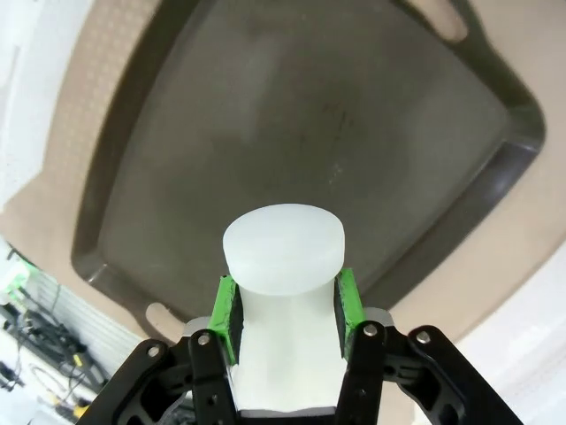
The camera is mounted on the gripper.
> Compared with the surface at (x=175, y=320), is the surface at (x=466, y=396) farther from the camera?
Nope.
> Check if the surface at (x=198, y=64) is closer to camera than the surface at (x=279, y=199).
Yep.
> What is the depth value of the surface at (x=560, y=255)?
Around 10.1 in.
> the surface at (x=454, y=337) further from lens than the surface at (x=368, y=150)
Yep.
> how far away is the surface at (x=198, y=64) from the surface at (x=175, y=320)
Around 10.8 in.
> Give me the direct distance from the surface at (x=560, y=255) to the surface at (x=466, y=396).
Around 12.4 in.
